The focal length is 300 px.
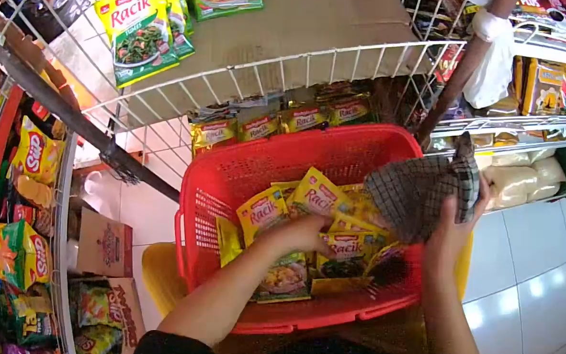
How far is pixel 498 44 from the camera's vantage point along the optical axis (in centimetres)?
22.6

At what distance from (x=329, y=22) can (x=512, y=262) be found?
46.00 inches

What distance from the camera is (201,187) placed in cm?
50.7

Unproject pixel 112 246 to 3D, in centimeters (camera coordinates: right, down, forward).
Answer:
(-65.7, 25.1, 96.6)

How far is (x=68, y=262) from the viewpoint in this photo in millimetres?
697

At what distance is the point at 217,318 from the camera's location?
1.211 feet

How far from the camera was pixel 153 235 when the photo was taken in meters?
1.155

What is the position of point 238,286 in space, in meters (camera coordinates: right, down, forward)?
(-0.064, 0.150, 0.387)

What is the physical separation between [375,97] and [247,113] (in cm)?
29.4

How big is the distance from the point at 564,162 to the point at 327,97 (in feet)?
3.023

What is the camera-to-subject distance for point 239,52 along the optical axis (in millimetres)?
365

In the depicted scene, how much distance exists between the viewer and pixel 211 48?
37.5 cm

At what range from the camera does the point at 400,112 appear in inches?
23.07

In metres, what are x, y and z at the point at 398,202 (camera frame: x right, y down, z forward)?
(0.170, 0.037, 0.410)

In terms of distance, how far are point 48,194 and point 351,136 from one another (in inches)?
33.52

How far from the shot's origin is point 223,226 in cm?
55.6
